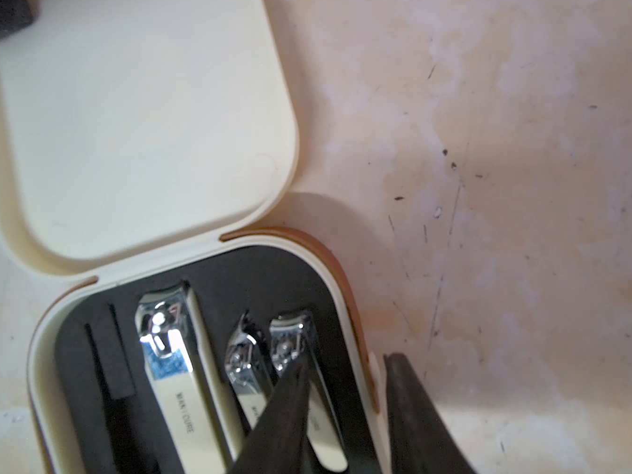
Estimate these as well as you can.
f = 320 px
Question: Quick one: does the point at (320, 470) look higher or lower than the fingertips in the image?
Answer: The point at (320, 470) is lower in the image.

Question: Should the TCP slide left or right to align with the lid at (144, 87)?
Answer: That's left.

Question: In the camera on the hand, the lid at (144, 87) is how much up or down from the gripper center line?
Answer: Jog 7.2 cm up.

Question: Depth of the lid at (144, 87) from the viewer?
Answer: Somewhere near 11.5 cm.

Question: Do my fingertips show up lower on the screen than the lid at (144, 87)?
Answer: Yes.

